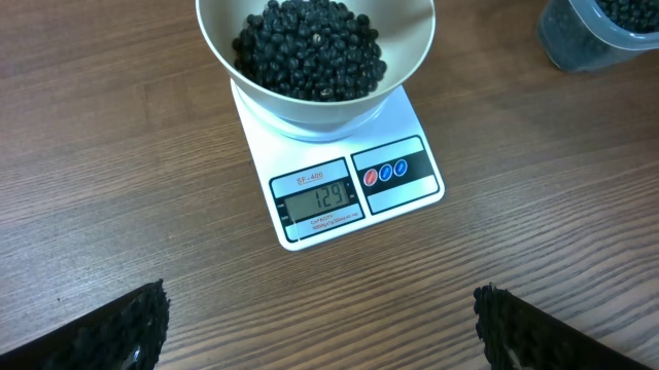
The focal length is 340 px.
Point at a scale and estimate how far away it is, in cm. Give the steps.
Location: (348, 175)
Edge pixels: (257, 168), (415, 116)
Span in the image = √((415 − 257)² + (168 − 116)²) = 166 px
Physical span ≈ 15.0 cm
Distance from the camera = focal length × physical span ÷ span in the image = 340 × 15.0 ÷ 166 = 30.7 cm
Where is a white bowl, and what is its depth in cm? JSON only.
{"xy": [404, 21], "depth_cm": 27.5}
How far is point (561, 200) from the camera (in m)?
0.32
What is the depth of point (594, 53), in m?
0.32
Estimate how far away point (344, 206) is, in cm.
28.2
